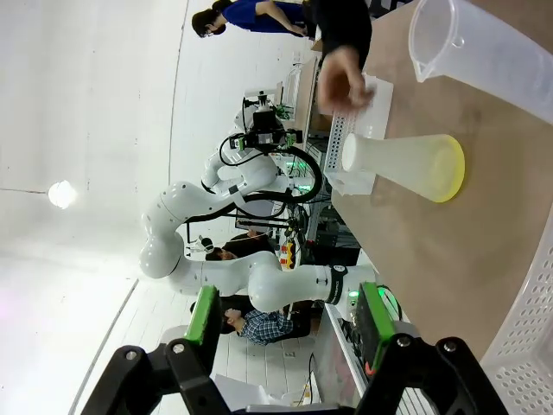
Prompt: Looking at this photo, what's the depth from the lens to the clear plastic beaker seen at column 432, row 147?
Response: 40.9 cm

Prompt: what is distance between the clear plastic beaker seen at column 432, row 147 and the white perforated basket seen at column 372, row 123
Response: 27.2 cm

